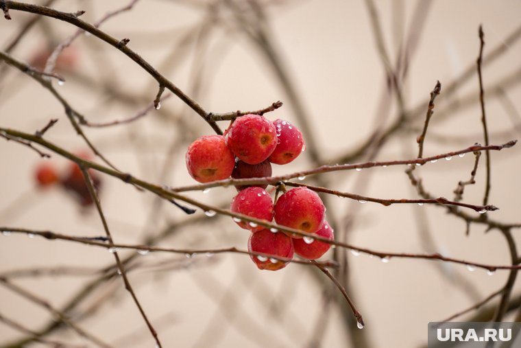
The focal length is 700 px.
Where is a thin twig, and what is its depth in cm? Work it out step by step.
Pixel: (395, 202)
Opposite edges: (286, 185), (498, 208)
Apparent size = sqrt((498 - 286)**2 + (208 - 185)**2) = 213 px
Real size ~ 11.3 cm
Depth = focal length * real size / apparent size = 700 * 11.3 / 213 = 37.1 cm
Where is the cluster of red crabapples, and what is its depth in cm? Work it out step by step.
Pixel: (256, 200)
Opposite edges: (228, 128), (308, 258)
Apparent size = sqrt((308 - 228)**2 + (258 - 128)**2) = 153 px
Real size ~ 8.7 cm
Depth = focal length * real size / apparent size = 700 * 8.7 / 153 = 39.8 cm
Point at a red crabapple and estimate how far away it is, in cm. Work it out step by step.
Pixel: (252, 138)
Opposite edges: (231, 125), (273, 151)
Apparent size = sqrt((273 - 231)**2 + (151 - 125)**2) = 49 px
Real size ~ 2.8 cm
Depth = focal length * real size / apparent size = 700 * 2.8 / 49 = 40.0 cm
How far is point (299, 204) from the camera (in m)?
0.396
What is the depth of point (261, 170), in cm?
41.0
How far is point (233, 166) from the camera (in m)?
0.413
